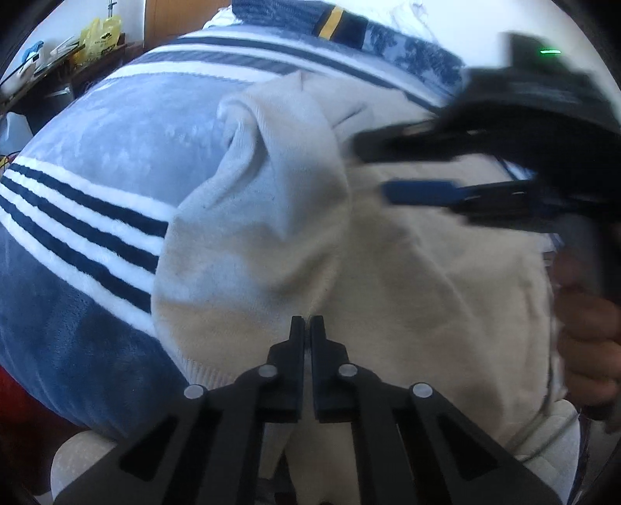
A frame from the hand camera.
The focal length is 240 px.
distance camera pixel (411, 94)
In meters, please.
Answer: It's about 0.45 meters away.
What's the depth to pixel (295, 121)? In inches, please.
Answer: About 7 inches.
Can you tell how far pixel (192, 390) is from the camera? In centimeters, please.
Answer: I'd say 6 centimeters.
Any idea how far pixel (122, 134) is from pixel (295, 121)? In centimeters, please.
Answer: Around 19 centimeters.
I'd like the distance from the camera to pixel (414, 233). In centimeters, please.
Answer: Maybe 20 centimeters.
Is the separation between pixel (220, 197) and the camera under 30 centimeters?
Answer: Yes
